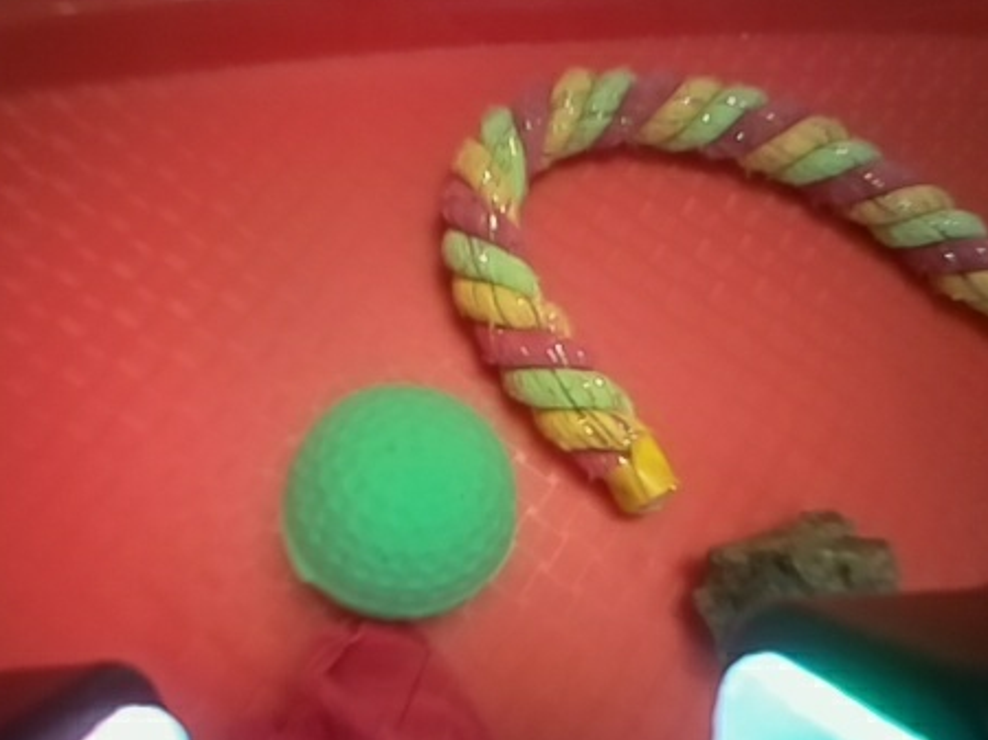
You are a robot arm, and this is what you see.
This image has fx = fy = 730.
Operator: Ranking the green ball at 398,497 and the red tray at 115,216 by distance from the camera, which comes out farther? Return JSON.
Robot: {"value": "red tray"}
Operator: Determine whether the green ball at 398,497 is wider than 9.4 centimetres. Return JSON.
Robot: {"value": false}
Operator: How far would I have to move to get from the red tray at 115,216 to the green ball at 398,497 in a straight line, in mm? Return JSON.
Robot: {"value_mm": 96}
